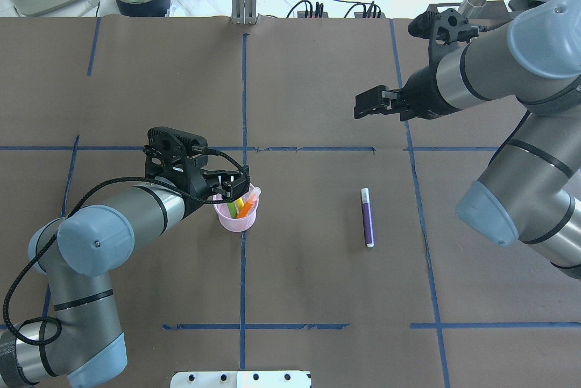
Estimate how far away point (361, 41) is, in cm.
102.0
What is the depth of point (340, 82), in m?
0.974
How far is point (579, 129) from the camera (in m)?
0.398
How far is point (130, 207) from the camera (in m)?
0.450
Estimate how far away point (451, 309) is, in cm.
77.3
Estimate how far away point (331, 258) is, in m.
0.804
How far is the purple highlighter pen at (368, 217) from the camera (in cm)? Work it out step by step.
Physical size ≈ 13.6 cm
Edges: (365, 187), (370, 247)
Apparent size = √((370 - 365)² + (247 - 187)²) = 60 px
Focal length ≈ 380 px
Distance from the camera = focal length · physical size / apparent size = 380 · 13.6 / 60 = 86.1 cm
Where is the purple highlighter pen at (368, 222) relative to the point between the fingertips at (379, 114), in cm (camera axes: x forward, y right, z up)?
16.5, 3.2, -20.2
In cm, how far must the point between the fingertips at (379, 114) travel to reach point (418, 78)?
15.0
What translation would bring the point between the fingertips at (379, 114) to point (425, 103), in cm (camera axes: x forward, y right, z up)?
-15.0, 1.1, -1.7
